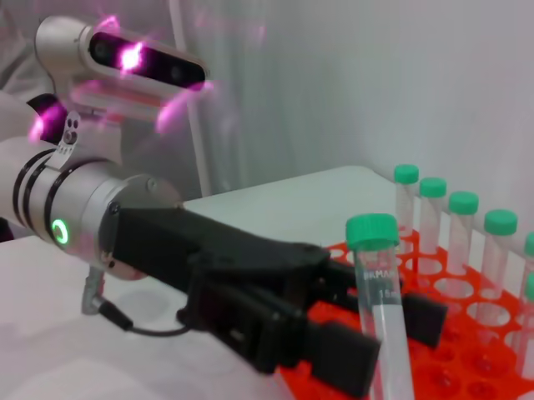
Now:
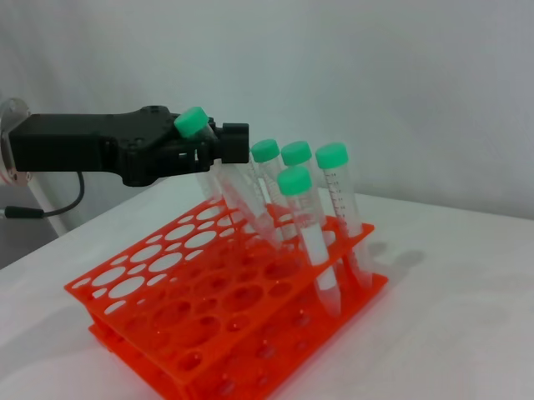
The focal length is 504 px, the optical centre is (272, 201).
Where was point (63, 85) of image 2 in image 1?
[260, 37]
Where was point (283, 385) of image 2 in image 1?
out of view
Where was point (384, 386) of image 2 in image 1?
out of view
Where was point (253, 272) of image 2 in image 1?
[447, 348]
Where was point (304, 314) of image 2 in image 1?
out of view
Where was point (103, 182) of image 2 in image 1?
[259, 138]
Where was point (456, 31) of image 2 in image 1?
out of view
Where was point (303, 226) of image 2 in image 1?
[533, 335]
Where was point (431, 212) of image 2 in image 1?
out of view
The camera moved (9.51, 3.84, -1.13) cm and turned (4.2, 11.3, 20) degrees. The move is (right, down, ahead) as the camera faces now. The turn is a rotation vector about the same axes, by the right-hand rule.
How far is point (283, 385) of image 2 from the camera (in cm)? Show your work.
In image 1: out of view, so can't triangulate
Estimated depth: about 33.4 cm
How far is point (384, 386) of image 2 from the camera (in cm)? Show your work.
In image 1: out of view, so can't triangulate
Estimated depth: about 31.1 cm
